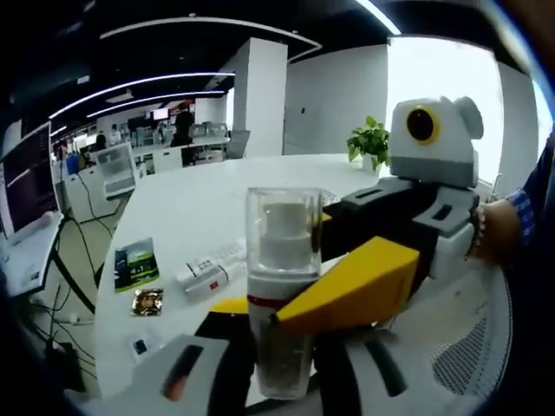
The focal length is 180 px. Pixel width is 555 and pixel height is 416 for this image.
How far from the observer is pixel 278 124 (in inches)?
119.97

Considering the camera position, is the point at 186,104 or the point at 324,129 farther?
the point at 186,104

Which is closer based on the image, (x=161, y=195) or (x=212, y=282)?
(x=212, y=282)

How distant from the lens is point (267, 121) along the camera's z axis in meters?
2.913

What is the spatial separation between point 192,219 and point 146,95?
19.732ft

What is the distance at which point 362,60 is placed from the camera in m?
2.029

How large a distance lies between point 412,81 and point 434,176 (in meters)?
2.743

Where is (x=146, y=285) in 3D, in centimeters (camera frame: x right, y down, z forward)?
(-26.5, 15.2, 26.4)

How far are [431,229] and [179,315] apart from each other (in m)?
0.331

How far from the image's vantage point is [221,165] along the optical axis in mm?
1052

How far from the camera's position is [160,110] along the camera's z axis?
12.210ft

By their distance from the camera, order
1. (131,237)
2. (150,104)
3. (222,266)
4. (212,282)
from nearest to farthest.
(212,282)
(222,266)
(131,237)
(150,104)

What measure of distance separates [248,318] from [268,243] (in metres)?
0.047

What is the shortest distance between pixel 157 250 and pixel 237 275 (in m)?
0.220

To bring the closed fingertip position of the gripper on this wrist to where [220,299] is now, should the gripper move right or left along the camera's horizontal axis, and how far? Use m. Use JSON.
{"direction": "left", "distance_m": 0.100}

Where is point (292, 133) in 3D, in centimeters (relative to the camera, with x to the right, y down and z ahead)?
(26.3, -166.2, 381.1)

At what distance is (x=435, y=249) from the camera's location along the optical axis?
5.3cm

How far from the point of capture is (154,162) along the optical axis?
190.0 centimetres

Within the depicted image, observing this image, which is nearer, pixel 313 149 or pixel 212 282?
pixel 212 282

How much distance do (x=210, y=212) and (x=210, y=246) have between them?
0.544 ft

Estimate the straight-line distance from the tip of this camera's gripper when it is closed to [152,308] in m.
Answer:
0.274

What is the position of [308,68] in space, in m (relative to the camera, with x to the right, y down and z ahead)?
(0.582, -2.944, 3.018)

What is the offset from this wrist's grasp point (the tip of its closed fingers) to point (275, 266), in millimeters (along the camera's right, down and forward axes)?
(1, -31, -65)

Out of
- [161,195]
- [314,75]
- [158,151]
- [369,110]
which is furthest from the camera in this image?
[314,75]

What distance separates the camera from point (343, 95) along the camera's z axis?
8.394 ft

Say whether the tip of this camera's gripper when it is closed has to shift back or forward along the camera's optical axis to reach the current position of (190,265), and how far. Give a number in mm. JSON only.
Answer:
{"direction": "forward", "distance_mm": 172}

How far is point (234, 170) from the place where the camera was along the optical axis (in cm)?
96.7
